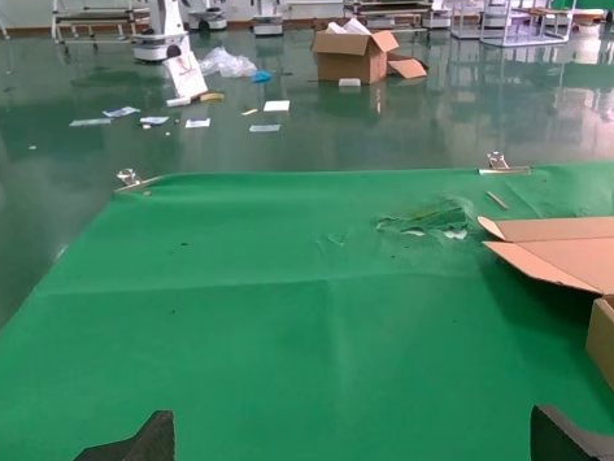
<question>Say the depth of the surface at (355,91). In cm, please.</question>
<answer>372.0 centimetres</answer>
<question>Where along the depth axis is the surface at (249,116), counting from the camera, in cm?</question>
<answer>334.4 centimetres</answer>
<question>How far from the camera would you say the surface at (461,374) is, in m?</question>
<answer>0.430 metres</answer>
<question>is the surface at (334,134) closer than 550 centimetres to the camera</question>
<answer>Yes</answer>
